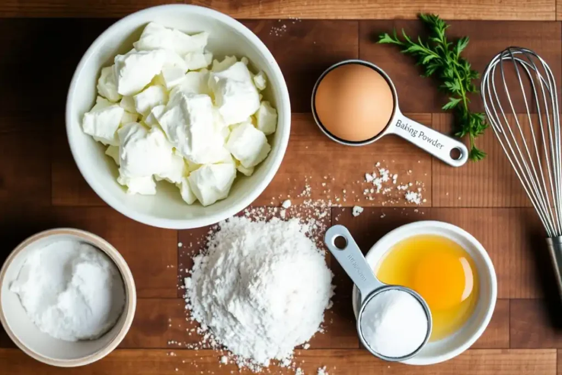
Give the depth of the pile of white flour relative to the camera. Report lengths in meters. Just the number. 0.463
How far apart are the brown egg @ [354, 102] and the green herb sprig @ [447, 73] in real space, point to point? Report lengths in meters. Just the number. 0.065
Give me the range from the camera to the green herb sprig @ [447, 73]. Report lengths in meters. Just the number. 0.480
